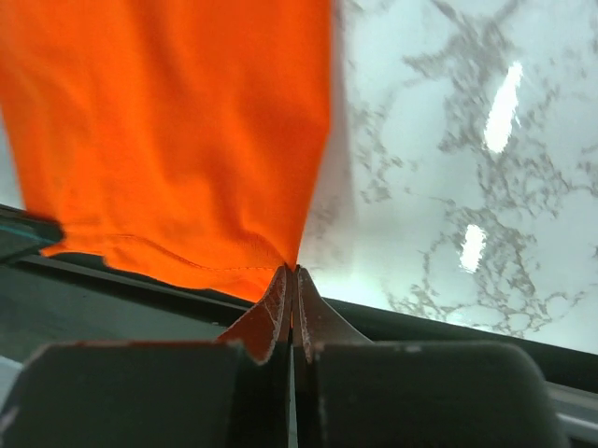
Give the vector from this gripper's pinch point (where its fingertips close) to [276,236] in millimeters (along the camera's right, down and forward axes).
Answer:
(-8, -15, 22)

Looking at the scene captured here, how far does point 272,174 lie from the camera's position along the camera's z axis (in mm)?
160

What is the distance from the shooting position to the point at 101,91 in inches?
7.12

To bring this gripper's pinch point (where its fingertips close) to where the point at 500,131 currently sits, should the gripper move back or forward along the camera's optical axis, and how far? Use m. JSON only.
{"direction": "back", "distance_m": 0.019}

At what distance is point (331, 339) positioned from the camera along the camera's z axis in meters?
0.078

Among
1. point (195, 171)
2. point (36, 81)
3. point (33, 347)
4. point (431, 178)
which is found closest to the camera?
point (431, 178)

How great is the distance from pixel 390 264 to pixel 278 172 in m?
0.066

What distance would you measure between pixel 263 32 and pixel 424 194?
0.296 ft

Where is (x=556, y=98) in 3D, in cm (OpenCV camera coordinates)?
(8.6, -4.2, 12.1)

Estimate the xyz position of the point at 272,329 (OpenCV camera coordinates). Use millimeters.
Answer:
(-6, 24, 85)

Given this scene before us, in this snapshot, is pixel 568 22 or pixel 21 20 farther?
pixel 21 20

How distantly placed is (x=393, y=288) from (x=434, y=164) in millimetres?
62

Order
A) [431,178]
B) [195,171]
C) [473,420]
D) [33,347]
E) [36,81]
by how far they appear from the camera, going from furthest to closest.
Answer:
[33,347] > [36,81] > [195,171] > [431,178] > [473,420]

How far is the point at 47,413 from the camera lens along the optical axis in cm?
3.0

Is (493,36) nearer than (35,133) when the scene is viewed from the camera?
Yes

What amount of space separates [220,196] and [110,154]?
0.072 meters

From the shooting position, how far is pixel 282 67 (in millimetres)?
143

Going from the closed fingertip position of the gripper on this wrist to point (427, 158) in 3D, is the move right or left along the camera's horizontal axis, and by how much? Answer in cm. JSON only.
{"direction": "right", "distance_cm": 5.3}

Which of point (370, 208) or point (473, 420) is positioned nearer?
point (473, 420)

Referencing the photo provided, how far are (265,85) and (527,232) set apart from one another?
11.9cm

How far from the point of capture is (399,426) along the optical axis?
3.0 cm

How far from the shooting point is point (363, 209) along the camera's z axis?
6.38 inches

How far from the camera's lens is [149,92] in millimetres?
165

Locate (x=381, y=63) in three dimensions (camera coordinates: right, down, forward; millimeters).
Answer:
(31, -60, 135)

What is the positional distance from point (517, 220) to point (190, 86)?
0.480ft

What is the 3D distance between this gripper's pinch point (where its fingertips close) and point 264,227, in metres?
0.032

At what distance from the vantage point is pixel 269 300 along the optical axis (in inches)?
4.19
